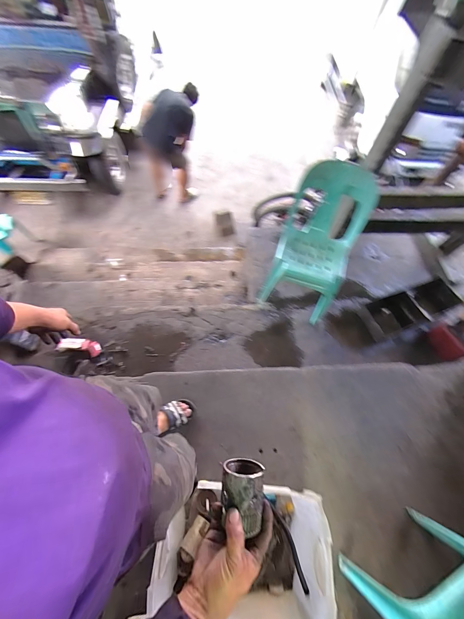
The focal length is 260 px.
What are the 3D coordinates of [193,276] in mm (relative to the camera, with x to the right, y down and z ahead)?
(-364, -311, 2412)

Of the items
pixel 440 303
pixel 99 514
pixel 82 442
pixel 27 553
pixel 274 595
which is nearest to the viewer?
pixel 27 553

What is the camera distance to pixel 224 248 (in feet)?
9.25

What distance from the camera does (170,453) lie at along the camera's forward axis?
0.61 m

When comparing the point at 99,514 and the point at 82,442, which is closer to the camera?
the point at 99,514

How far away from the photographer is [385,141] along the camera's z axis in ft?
3.92

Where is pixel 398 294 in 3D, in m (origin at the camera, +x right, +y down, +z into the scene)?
(1.136, -0.105, 1.745)

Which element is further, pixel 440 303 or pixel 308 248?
pixel 440 303

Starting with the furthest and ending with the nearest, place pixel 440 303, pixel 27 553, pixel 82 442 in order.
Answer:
pixel 440 303 → pixel 82 442 → pixel 27 553

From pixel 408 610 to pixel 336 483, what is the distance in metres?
0.43

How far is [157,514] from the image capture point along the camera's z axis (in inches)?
18.35

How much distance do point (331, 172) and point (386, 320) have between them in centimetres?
115.4

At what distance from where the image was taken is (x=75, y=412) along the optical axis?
291 mm

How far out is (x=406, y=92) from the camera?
3.433ft

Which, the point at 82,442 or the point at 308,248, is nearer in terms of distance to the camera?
the point at 82,442

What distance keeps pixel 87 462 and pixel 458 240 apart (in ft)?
8.33

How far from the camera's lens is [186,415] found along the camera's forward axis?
4.070ft

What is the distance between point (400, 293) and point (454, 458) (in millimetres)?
972

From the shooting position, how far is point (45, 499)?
0.707ft

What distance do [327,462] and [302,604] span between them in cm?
48.3

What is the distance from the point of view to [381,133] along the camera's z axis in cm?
120.3

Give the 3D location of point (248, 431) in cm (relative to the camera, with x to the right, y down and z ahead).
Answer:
(8.2, 59.8, 125.4)

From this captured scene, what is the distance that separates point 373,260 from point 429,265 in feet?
1.55
